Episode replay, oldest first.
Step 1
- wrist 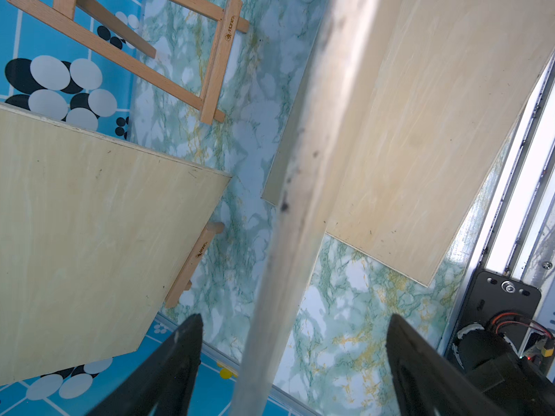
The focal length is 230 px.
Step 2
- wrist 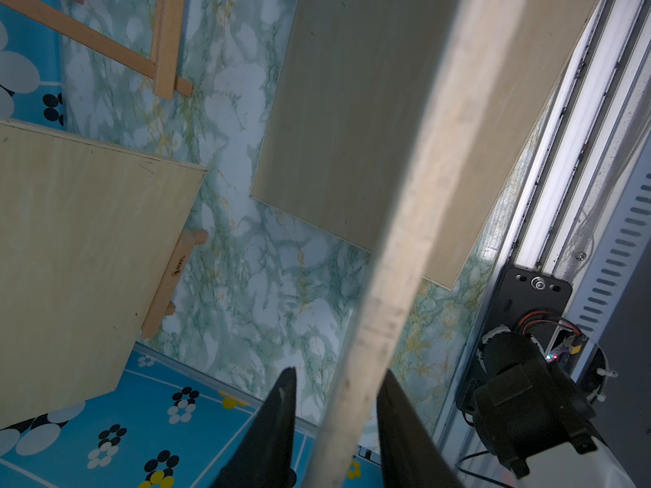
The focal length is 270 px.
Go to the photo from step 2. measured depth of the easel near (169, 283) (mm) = 454
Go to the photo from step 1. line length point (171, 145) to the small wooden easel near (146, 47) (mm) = 181
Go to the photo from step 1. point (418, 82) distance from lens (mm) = 306
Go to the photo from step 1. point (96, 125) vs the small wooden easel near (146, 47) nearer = small wooden easel near (146, 47)
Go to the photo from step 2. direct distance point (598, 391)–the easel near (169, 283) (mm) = 602
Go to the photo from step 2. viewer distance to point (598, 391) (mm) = 326
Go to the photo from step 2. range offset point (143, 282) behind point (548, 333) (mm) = 124
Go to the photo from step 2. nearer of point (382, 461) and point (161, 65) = point (382, 461)
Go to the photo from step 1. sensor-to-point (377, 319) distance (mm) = 376
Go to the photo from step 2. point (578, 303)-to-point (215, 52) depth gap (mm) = 54
